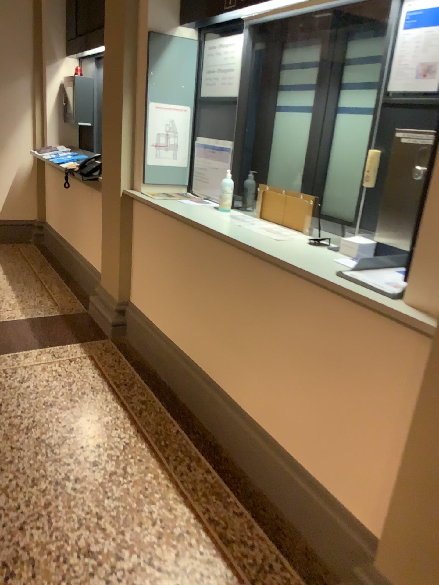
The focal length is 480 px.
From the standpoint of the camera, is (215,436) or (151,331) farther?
(151,331)

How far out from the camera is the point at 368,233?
1895 mm

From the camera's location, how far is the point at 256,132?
270cm

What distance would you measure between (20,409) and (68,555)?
965mm

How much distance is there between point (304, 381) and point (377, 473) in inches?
16.0

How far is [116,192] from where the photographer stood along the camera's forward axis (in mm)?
3104

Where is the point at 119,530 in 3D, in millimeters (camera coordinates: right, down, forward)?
(-362, 886, 1754)

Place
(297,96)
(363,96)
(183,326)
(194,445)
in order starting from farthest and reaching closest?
1. (183,326)
2. (297,96)
3. (194,445)
4. (363,96)

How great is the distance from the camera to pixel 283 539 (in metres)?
1.78

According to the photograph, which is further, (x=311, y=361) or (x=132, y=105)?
(x=132, y=105)

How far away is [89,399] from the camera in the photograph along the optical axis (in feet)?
8.38

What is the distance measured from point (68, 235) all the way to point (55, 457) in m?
2.99

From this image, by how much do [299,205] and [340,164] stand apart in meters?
0.26

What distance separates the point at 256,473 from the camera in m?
2.01

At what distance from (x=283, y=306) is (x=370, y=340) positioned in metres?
0.43

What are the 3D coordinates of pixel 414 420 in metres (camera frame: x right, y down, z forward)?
(0.51, 0.35, 1.27)

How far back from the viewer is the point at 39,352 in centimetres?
302

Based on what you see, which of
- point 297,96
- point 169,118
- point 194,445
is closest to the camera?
point 194,445

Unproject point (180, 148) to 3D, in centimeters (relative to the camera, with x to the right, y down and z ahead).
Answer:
(-24, -85, 299)

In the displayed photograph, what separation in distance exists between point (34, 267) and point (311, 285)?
11.9ft

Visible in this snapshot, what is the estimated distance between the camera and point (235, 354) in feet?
7.17

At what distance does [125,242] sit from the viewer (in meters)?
3.18
